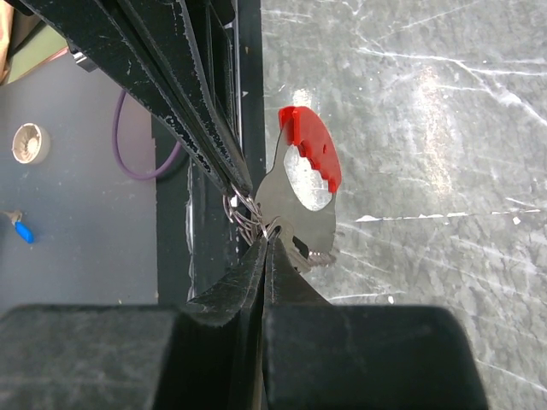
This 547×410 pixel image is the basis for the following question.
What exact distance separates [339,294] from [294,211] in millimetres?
205

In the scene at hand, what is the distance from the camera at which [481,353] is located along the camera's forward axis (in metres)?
0.318

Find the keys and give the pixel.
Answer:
(302, 201)

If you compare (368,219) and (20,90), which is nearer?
(368,219)

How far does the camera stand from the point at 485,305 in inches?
12.66

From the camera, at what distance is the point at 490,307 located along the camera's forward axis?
0.320m

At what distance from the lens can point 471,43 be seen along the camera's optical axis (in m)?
0.348

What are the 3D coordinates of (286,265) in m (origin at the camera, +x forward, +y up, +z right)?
(0.107, -0.020, 0.002)

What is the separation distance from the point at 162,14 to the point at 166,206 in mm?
364

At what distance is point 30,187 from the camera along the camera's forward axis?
1.743ft

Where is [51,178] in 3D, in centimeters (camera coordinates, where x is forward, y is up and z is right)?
(51.7, 3.8, -35.5)

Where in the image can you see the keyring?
(239, 209)

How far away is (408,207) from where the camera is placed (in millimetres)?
352

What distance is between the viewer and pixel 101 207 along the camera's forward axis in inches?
18.89

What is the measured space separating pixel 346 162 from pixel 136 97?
0.290 m

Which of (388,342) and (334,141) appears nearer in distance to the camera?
(388,342)

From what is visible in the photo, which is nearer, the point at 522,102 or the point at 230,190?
the point at 230,190

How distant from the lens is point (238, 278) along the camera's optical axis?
3.79 inches

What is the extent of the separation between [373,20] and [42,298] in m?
0.596
